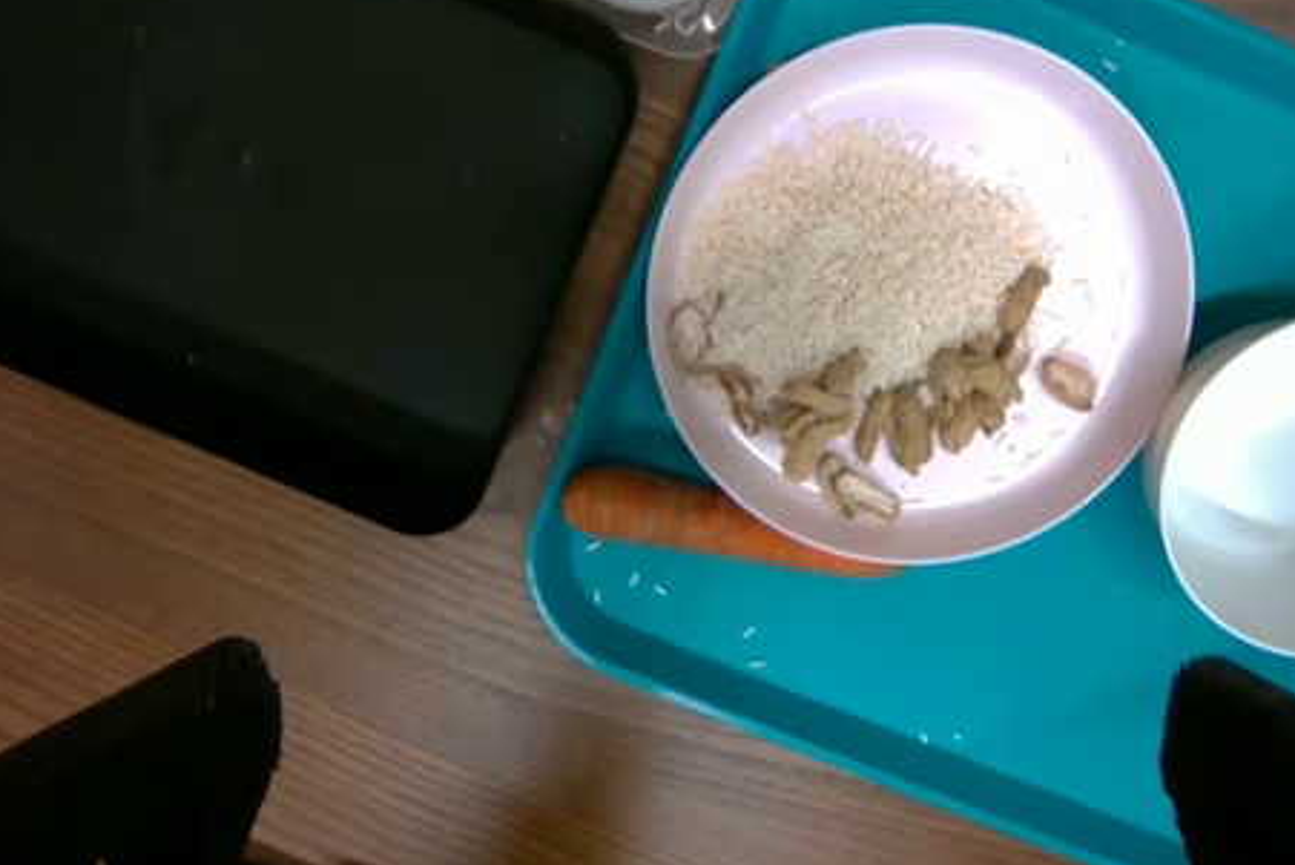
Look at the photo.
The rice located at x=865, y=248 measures one hundred nine millimetres across.
